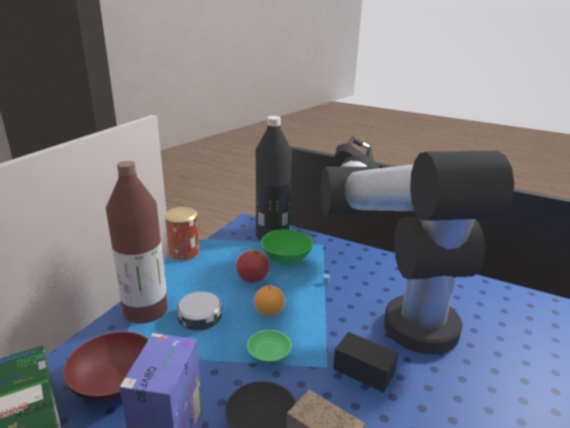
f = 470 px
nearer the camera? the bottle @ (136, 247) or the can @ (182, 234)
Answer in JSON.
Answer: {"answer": "bottle"}
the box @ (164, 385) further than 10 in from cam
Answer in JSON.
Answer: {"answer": true}
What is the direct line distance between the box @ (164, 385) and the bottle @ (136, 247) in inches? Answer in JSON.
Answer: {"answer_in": 13}
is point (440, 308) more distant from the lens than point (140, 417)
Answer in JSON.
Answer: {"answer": true}
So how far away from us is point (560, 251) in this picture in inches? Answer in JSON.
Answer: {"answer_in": 45}
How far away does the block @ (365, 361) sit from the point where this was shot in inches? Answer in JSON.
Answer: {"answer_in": 30}
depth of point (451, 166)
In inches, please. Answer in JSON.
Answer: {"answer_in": 27}
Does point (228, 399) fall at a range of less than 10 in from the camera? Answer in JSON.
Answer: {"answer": false}
